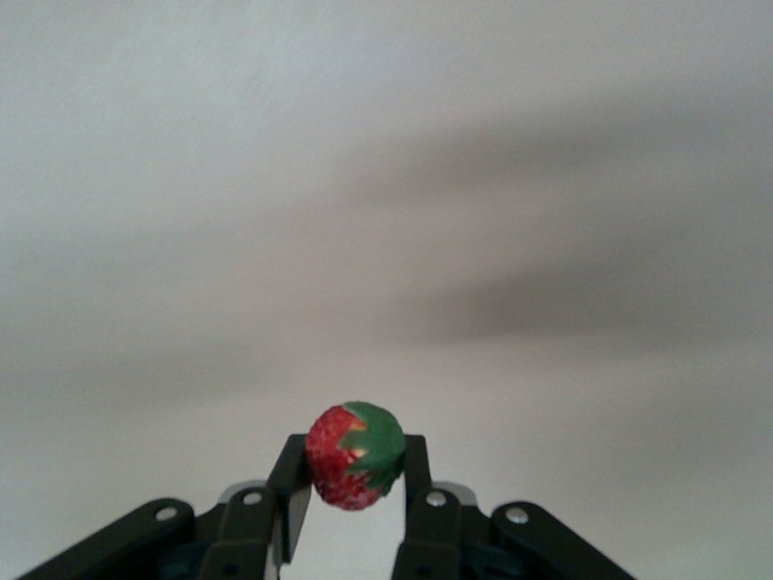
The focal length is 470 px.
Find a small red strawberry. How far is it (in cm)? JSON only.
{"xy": [355, 444], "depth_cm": 13.6}
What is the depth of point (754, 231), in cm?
25.6
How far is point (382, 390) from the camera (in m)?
0.311
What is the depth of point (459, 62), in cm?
23.0
